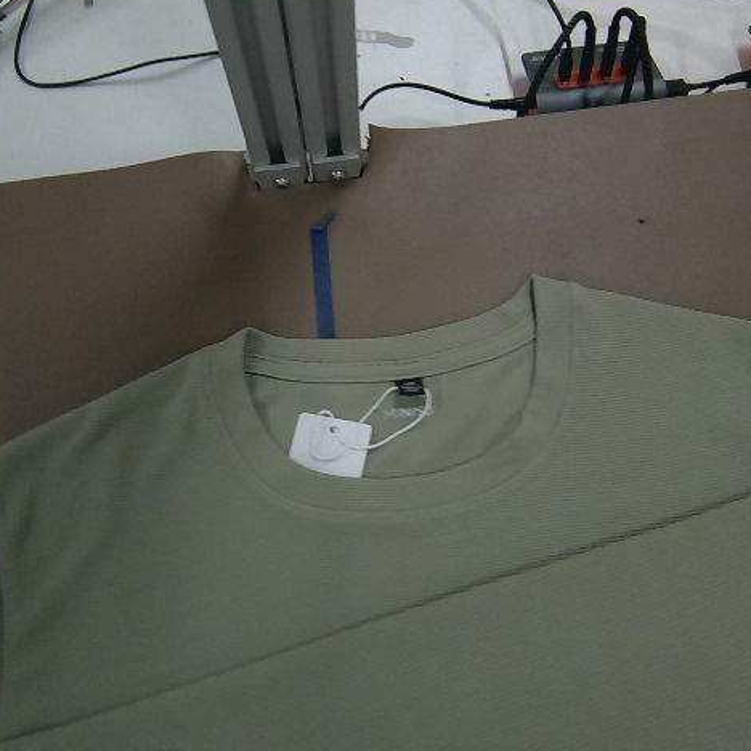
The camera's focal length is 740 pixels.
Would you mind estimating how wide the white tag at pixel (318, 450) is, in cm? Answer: 4.0 cm.
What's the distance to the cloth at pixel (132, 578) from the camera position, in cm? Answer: 38.3 cm.
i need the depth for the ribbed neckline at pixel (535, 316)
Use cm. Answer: 41.1 cm.
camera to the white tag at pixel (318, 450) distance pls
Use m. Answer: 0.399 m.
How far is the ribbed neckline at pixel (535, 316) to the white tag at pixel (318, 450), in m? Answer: 0.140 m.
